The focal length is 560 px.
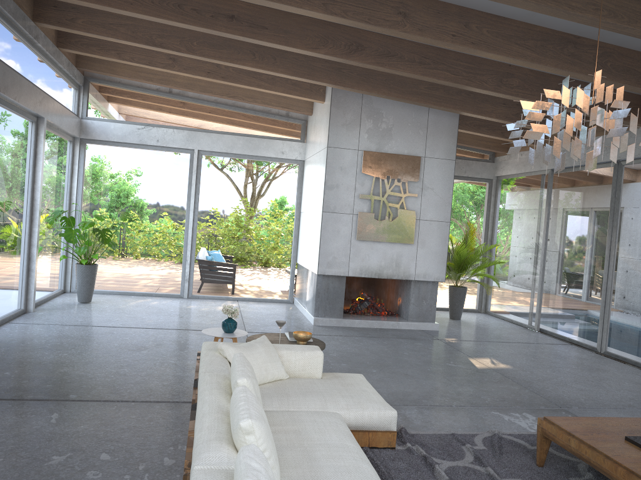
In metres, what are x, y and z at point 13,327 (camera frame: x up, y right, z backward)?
(-1.05, -3.68, -6.65)

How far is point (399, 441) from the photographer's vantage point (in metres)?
4.01

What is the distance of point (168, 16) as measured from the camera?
604 cm

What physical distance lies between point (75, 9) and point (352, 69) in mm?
3613

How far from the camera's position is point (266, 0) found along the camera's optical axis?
5.09 metres

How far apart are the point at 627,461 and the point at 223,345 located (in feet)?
8.69

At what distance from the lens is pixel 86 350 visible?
5.88 meters

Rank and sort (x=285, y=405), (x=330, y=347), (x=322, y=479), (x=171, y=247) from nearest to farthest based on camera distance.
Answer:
(x=322, y=479) → (x=285, y=405) → (x=330, y=347) → (x=171, y=247)

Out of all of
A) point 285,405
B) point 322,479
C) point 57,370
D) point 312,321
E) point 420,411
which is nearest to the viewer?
point 322,479

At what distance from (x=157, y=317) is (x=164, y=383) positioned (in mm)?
3162

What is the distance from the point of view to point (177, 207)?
9969 millimetres

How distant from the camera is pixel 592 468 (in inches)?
150

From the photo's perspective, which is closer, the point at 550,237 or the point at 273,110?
the point at 550,237

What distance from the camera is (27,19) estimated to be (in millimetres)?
6642

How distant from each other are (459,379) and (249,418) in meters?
3.98

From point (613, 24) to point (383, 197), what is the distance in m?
4.33

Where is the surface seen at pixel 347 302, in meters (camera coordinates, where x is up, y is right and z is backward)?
(-1.16, 0.50, -10.34)

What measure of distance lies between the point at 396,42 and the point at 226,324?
12.9ft

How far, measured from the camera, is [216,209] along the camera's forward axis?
1010 cm

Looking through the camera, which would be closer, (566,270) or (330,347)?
(330,347)

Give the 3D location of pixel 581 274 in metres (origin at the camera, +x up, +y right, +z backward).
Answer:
(-0.52, 3.98, -8.47)

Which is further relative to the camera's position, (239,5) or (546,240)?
(546,240)

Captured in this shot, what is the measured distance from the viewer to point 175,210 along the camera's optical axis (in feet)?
32.7
